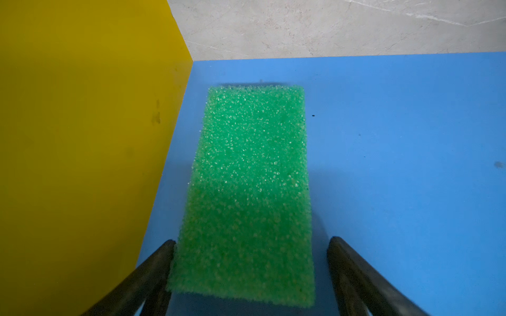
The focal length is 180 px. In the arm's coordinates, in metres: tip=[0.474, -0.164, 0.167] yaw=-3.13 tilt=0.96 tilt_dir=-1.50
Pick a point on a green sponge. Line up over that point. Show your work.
Green sponge: at (243, 252)
Going straight down, the gripper lands at: (251, 252)
Gap right in the picture ~ -0.003 m
Gap up in the picture ~ 0.000 m
Picture right, in the arm's axes = (cos(yaw), sin(yaw)) = (cos(-3.13), sin(-3.13)) = (-1.000, -0.012)
Picture up, in the arm's axes = (-sin(yaw), cos(yaw)) = (0.012, -1.000)
Move = gap right * picture right + gap up * picture up = -0.003 * (-1.000, -0.012) + 0.000 * (0.012, -1.000) = (0.003, 0.000) m
New position = tip + move = (0.474, -0.164) + (0.003, 0.000) = (0.477, -0.164) m
Length of the move = sqrt(0.003**2 + 0.000**2) = 0.003 m
Lined up to begin with (within 0.02 m)? 0.003 < 0.02, so yes
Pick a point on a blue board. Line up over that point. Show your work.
Blue board: at (406, 117)
Going straight down, the gripper lands at: (251, 252)
Gap right in the picture ~ 0.113 m
Gap up in the picture ~ 0.079 m
Picture right, in the arm's axes = (cos(yaw), sin(yaw)) = (cos(-3.13), sin(-3.13)) = (-1.000, -0.012)
Picture up, in the arm's axes = (-sin(yaw), cos(yaw)) = (0.012, -1.000)
Move = gap right * picture right + gap up * picture up = 0.113 * (-1.000, -0.012) + 0.079 * (0.012, -1.000) = (-0.112, -0.080) m
New position = tip + move = (0.474, -0.164) + (-0.112, -0.080) = (0.362, -0.244) m
Length of the move = sqrt((-0.112)**2 + (-0.080)**2) = 0.138 m
Lined up to begin with (within 0.02 m)? 0.138 >= 0.02, so no
